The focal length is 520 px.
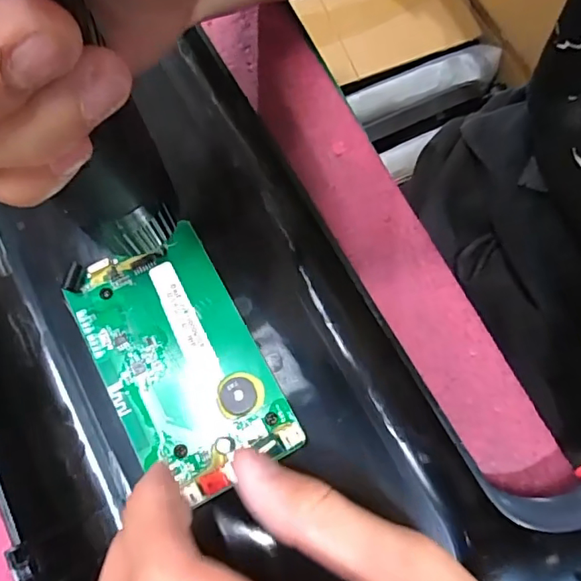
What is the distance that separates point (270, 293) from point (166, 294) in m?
0.044

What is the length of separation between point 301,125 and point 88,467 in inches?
6.89

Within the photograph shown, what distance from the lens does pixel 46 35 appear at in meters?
0.085

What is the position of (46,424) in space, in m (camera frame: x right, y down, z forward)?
(-0.097, 0.053, 0.206)

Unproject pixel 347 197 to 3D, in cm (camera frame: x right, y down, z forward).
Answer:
(2.6, -4.2, 23.7)

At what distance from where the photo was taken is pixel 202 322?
21.5 centimetres

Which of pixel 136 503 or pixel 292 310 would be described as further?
pixel 292 310

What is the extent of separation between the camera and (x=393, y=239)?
23.1 cm

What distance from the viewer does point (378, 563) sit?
0.130 metres

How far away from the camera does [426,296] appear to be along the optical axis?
0.224m

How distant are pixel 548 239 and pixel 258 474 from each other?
347 millimetres

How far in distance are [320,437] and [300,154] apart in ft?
0.420

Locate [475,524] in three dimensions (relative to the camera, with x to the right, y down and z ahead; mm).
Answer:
(66, 83, 186)

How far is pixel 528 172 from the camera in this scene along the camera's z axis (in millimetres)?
393

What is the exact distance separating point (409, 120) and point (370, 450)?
813mm

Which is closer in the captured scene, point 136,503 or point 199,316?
point 136,503

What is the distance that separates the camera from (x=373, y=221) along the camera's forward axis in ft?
0.766

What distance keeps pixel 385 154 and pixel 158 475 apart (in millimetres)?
836

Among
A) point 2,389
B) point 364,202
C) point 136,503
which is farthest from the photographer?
point 364,202

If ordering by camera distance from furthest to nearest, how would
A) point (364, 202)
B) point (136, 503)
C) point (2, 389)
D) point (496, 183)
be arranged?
1. point (496, 183)
2. point (364, 202)
3. point (2, 389)
4. point (136, 503)

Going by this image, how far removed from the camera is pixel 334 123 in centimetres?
24.8

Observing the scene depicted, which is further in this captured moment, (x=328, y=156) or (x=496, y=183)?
(x=496, y=183)

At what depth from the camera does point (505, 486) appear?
202 millimetres
